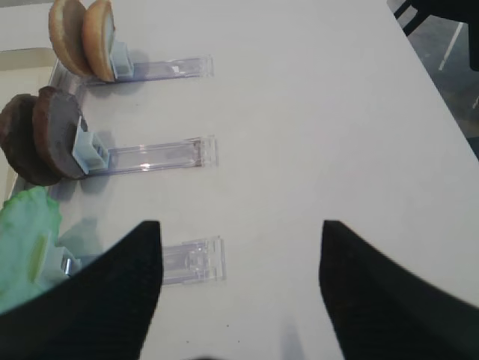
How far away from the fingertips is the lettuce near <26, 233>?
Roughly 22.9 centimetres

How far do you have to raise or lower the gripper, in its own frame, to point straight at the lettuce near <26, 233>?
8.1 centimetres down

